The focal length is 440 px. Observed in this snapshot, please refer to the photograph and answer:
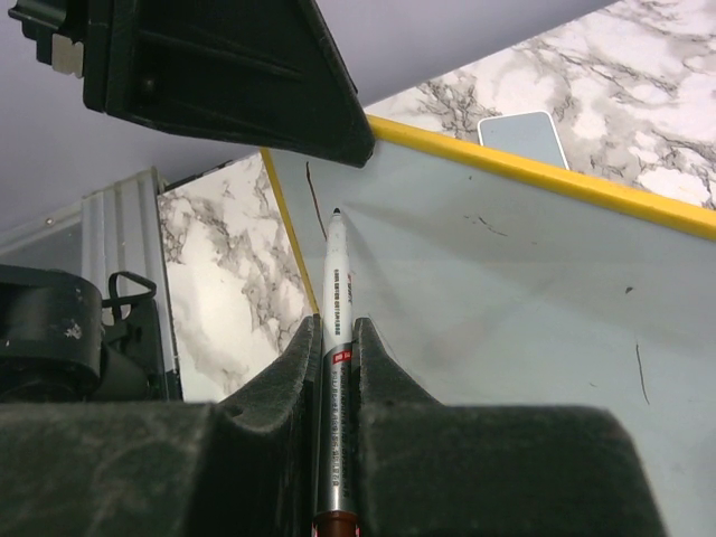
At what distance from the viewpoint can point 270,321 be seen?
38.3cm

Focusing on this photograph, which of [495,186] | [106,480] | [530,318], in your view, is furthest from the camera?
[530,318]

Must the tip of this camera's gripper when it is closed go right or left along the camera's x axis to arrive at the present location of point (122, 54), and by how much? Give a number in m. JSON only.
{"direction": "left", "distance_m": 0.052}

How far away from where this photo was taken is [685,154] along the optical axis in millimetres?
387

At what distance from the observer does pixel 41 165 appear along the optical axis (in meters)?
0.48

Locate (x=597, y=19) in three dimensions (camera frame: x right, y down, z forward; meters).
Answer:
(0.282, -0.301, 0.517)

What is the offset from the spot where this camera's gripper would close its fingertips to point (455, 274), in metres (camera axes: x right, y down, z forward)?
(0.043, -0.018, 0.026)

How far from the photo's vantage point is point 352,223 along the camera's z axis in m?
0.19

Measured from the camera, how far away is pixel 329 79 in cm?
13.5

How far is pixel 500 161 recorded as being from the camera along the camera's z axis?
0.432 feet

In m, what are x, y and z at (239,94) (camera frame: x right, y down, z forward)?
(-0.036, -0.053, 0.130)

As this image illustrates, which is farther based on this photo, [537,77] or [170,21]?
[537,77]

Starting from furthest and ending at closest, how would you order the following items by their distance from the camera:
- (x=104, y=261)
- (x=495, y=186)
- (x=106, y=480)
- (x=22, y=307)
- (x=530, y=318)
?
(x=104, y=261), (x=22, y=307), (x=530, y=318), (x=495, y=186), (x=106, y=480)

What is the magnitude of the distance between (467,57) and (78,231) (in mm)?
518

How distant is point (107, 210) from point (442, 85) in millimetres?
417

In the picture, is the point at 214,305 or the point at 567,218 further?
the point at 214,305

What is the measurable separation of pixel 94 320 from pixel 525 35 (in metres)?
0.59

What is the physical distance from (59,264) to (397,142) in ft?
1.57

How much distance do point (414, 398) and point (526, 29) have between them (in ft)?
2.02

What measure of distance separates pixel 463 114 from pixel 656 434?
1.258 feet

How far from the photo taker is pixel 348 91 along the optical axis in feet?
0.46

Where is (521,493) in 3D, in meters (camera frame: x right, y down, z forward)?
(0.011, 0.015, 0.030)

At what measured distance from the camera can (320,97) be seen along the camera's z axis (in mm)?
137

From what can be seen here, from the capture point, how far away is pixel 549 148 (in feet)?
1.30

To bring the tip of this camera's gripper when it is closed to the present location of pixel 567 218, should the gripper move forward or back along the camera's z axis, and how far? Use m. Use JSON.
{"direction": "back", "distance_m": 0.018}

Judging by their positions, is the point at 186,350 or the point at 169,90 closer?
the point at 169,90

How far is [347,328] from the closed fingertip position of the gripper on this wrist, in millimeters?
16
